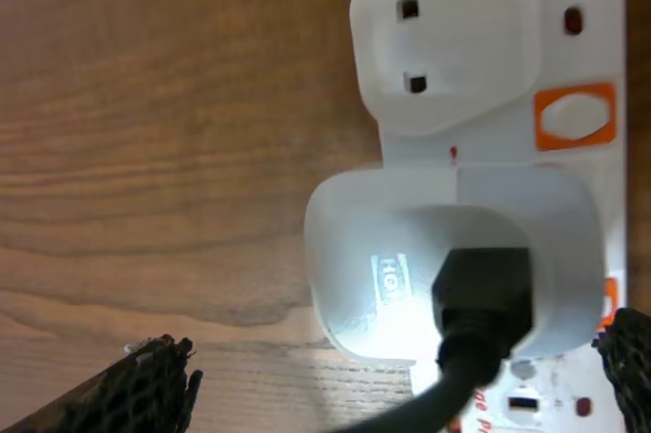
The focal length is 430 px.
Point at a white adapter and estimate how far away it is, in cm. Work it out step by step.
Pixel: (491, 56)
Opposite edges: (308, 207), (624, 207)
Size in pixels = 624 - 308 = 316 px
Physical size ~ 8.4 cm
Depth = focal length * physical size / size in pixels = 430 * 8.4 / 316 = 11.4 cm
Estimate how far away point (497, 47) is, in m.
0.104
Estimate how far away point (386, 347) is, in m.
0.104
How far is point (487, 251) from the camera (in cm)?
8.3
